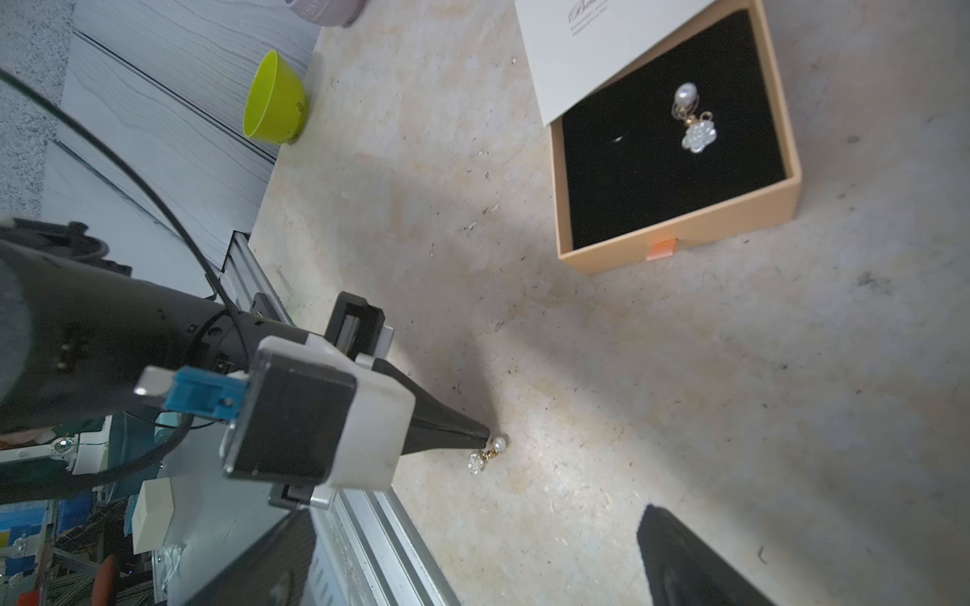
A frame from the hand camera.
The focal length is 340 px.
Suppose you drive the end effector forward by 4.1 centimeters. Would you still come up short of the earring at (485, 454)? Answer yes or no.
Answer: Yes
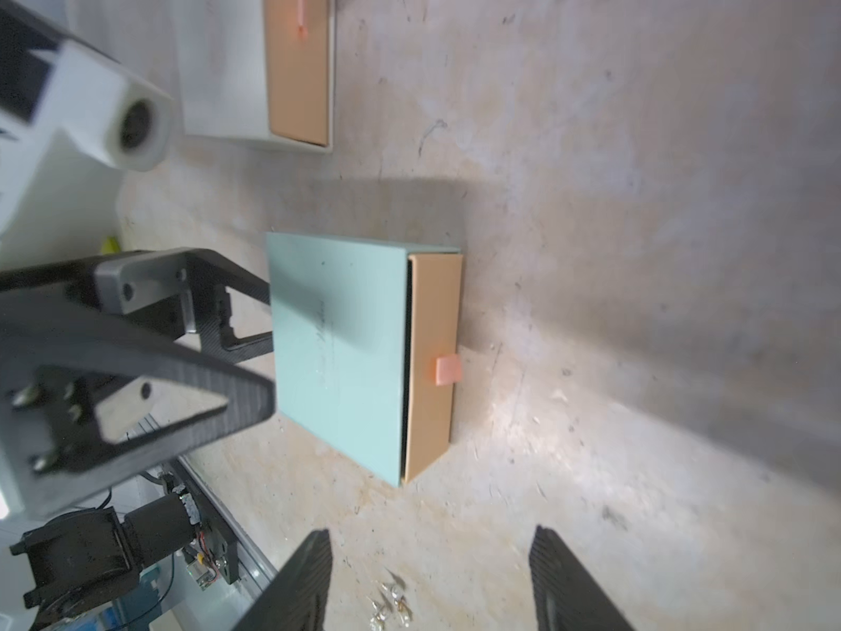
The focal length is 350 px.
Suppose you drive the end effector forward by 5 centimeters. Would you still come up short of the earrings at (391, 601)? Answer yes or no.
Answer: Yes
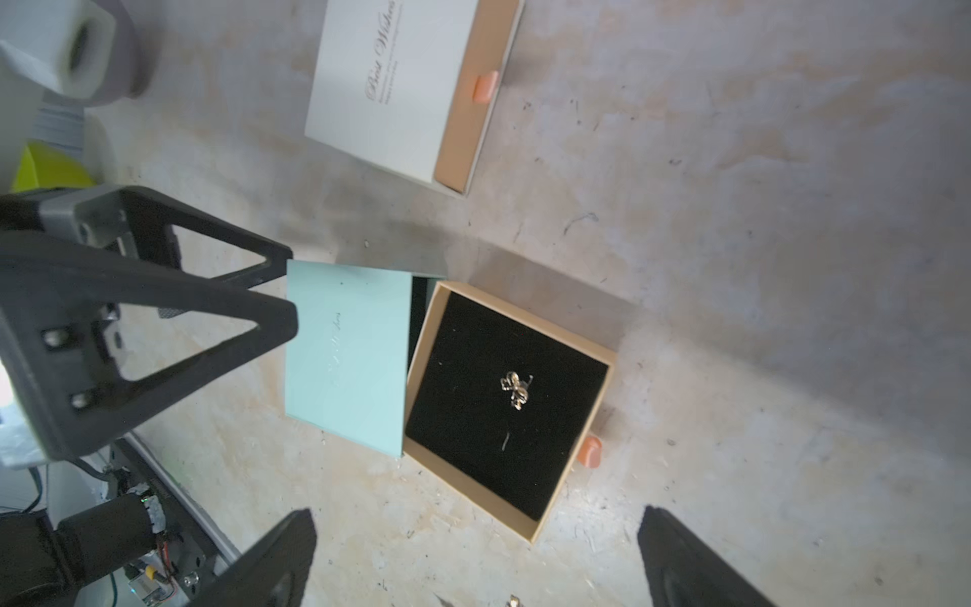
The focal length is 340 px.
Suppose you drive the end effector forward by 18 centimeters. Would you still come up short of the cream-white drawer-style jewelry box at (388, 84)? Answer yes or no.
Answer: No
